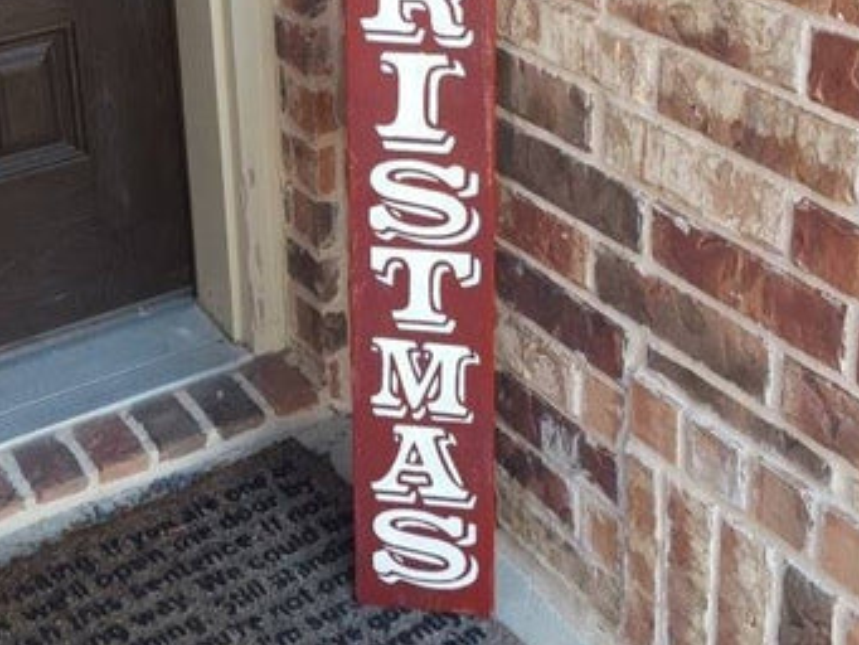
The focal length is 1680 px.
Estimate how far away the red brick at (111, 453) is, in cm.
239.1
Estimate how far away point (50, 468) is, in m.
2.354
